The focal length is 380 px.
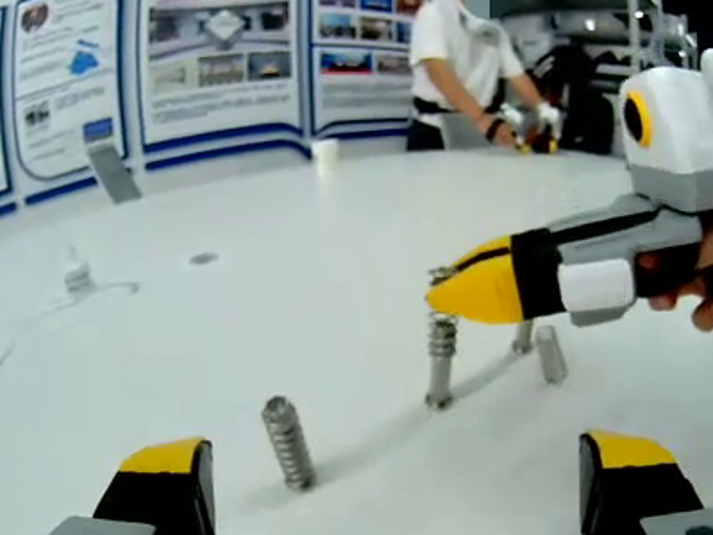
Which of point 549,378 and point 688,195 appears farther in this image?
point 549,378

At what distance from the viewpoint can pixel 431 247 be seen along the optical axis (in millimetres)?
454

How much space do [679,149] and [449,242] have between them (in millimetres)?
369

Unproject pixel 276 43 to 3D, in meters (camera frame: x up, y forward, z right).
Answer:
(1.298, 1.909, -0.495)

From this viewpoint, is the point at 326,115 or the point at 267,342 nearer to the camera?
the point at 267,342

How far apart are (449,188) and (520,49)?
2.17 meters

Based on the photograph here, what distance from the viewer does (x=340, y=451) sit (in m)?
0.19

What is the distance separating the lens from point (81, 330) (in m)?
0.31

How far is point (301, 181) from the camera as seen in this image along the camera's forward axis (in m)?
0.88

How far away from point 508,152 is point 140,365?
140.2 centimetres

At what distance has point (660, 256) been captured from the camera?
118 millimetres

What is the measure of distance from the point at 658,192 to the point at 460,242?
1.105 feet

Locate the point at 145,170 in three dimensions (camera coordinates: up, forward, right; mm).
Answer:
(523, 1819, -1176)

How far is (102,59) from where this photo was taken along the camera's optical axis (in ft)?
4.75

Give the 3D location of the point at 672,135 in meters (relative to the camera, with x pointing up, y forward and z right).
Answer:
(0.053, 0.104, 0.124)

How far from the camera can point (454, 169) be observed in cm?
97.2

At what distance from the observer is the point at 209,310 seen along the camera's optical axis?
34.3 cm

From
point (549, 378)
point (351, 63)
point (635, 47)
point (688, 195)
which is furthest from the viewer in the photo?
point (351, 63)

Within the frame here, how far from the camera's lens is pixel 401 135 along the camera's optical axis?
8.530 feet

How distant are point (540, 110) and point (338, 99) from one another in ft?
4.46

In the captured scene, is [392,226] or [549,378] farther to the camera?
[392,226]

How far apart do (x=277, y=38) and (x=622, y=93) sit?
88.43 inches

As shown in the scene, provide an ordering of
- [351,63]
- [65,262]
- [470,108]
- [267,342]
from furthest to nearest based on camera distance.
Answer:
[351,63], [470,108], [65,262], [267,342]
